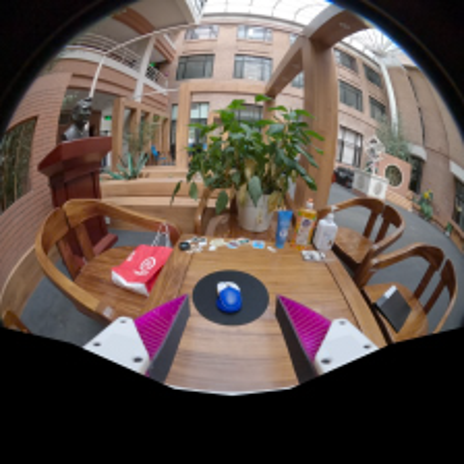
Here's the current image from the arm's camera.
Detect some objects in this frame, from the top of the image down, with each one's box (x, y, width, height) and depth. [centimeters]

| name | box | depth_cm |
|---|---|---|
| wooden chair | [195, 186, 101, 52] | 119.2 |
| white plant pot | [236, 193, 37, 39] | 113.8 |
| wooden chair | [317, 199, 87, 83] | 108.3 |
| yellow bottle | [290, 199, 27, 52] | 66.6 |
| white pump bottle | [313, 207, 25, 44] | 69.5 |
| blue tube | [276, 211, 16, 38] | 68.4 |
| red paper bag | [112, 244, 60, 52] | 73.0 |
| round black mouse pad | [193, 269, 76, 56] | 48.7 |
| blue and white computer mouse | [218, 282, 24, 31] | 43.3 |

